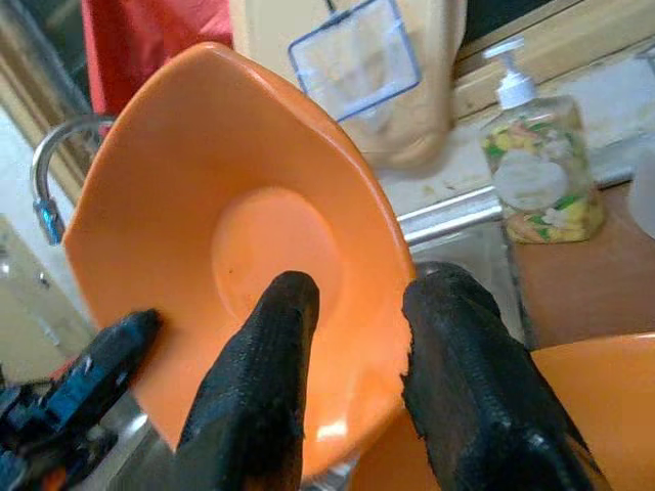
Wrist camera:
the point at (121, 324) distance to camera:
9 inches
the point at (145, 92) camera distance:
8 inches
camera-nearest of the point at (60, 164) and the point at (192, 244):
The point at (192, 244)
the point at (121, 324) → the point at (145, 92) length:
5 inches
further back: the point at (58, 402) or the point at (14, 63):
The point at (14, 63)
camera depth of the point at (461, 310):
3 inches
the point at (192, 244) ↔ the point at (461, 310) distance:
8 inches
